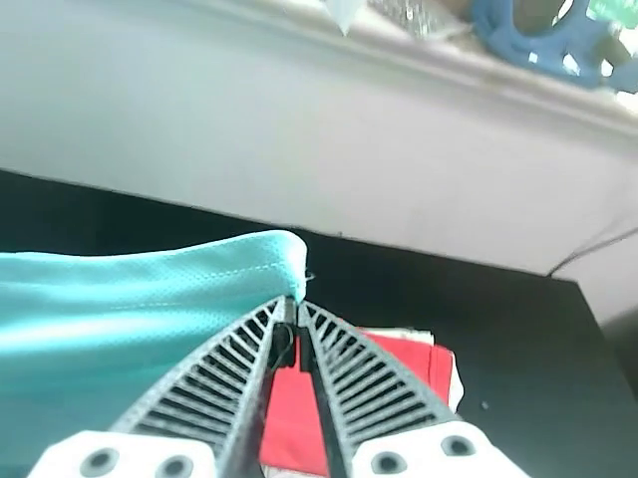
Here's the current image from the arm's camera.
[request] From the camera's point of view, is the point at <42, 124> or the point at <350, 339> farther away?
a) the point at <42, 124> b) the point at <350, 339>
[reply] a
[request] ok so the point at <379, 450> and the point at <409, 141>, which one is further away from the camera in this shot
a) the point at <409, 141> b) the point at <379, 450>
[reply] a
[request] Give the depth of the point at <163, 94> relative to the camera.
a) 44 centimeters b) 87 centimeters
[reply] a
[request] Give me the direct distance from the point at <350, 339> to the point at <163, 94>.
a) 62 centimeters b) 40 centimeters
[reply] b
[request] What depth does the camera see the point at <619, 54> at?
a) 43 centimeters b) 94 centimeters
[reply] a
